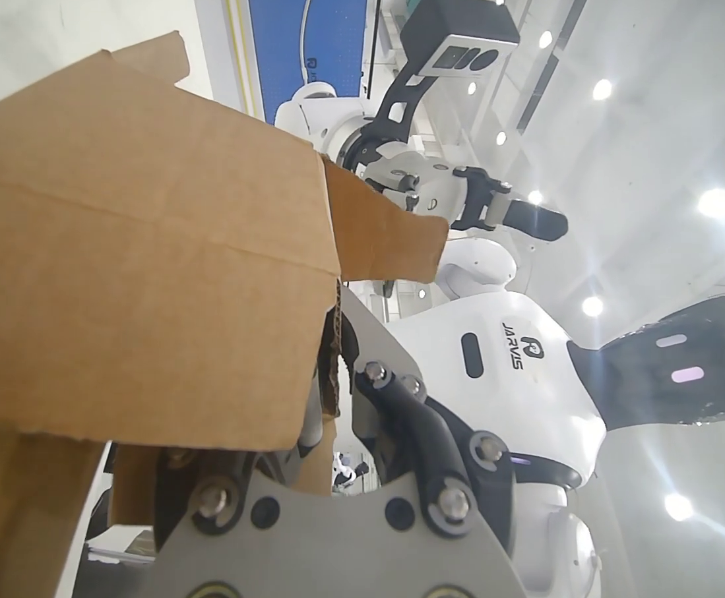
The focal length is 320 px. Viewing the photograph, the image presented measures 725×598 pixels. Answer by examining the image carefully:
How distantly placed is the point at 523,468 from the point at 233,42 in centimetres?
329.3

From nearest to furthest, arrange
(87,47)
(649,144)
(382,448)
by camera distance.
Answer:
(382,448), (87,47), (649,144)

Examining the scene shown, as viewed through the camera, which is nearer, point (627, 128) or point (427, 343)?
point (427, 343)

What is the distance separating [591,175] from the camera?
4.37 metres

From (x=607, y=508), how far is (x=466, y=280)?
5.04 meters

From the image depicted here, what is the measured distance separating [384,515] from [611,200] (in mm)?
5404

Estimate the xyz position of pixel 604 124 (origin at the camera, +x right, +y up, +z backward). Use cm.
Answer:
(320.2, 230.0, -414.3)

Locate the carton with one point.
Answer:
(128, 234)

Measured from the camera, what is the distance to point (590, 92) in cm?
423.8

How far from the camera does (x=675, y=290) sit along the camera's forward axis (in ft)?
11.83

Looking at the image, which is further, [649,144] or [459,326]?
[649,144]

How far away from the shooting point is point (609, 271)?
4226 millimetres

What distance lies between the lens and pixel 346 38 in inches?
98.62

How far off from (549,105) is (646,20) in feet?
4.85

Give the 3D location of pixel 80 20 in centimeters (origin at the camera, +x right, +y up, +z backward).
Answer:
(-24.7, 24.6, -22.7)

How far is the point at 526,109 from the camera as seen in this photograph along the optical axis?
5.13 metres

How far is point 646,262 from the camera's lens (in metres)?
3.86

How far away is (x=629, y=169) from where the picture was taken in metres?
3.96
